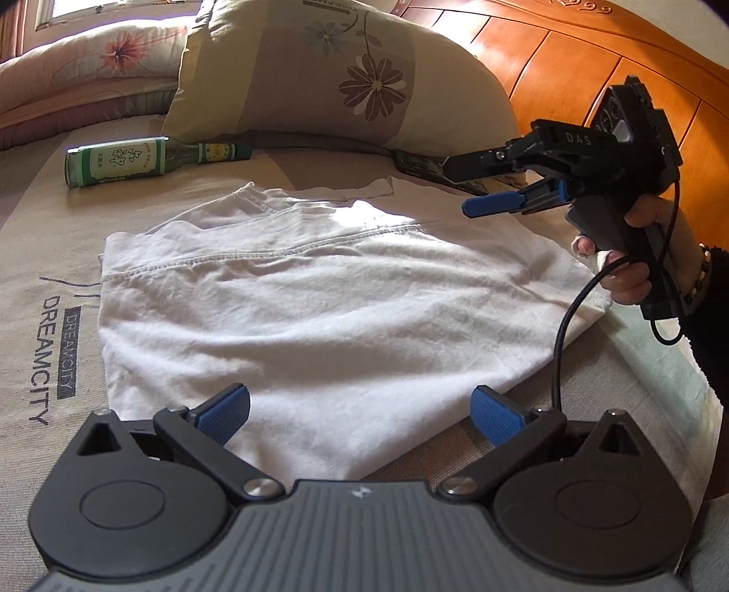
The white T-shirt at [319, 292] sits 0.237m from the camera.
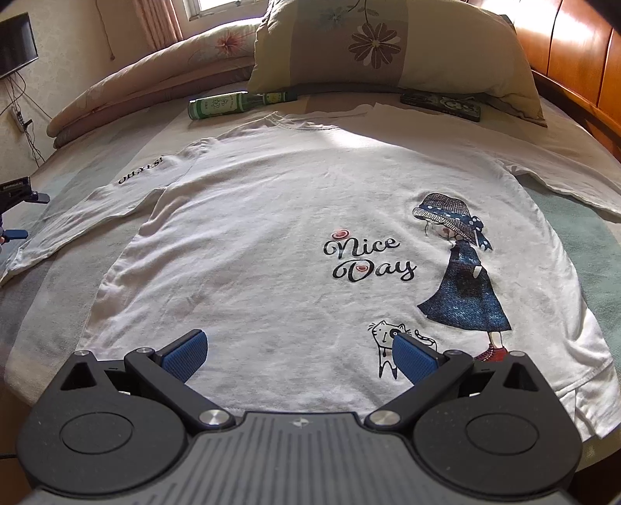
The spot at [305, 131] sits 0.416m from the camera.
